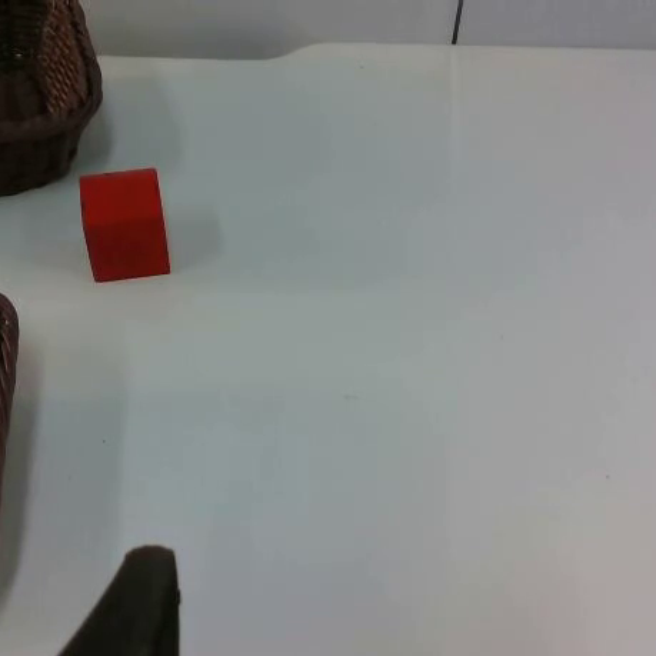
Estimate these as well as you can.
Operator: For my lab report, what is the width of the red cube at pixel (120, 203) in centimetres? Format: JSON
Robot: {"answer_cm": 4.7}
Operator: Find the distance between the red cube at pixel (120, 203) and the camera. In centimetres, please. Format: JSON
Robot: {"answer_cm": 53.3}
